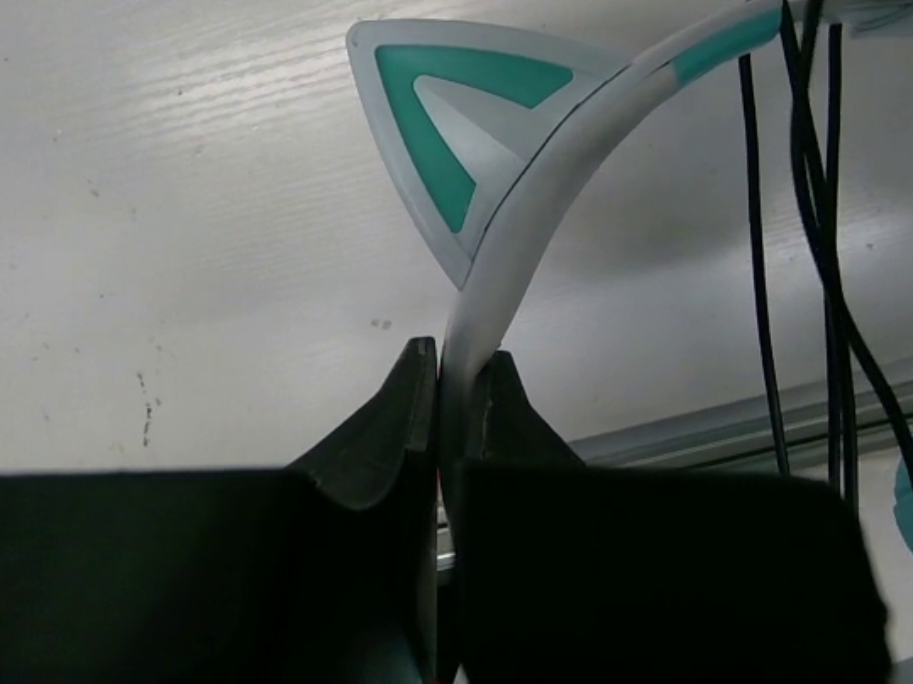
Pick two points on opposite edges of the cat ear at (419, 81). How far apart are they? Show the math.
Actual size ≈ 4.1 cm
Endpoints: (350, 30), (528, 163)
Size in pixels = sqrt((528 - 350)^2 + (163 - 30)^2) = 222 px
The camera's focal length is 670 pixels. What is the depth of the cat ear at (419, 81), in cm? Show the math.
Depth = focal length * actual size / size in pixels = 670 * 4.1 / 222 = 12.4 cm
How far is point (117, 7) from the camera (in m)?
0.256
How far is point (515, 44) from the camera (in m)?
0.122
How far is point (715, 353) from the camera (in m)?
0.307
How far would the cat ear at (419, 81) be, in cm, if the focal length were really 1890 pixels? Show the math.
Depth = focal length * actual size / size in pixels = 1890 * 4.1 / 222 = 34.9 cm
